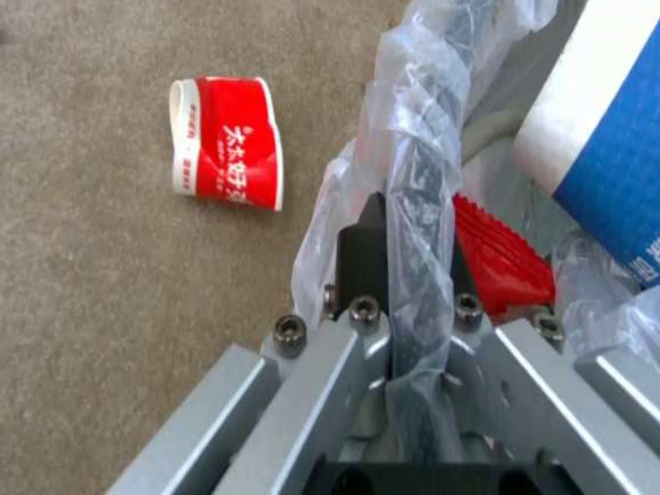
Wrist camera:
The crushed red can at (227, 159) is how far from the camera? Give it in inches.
14.4
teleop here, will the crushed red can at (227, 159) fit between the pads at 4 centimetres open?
No
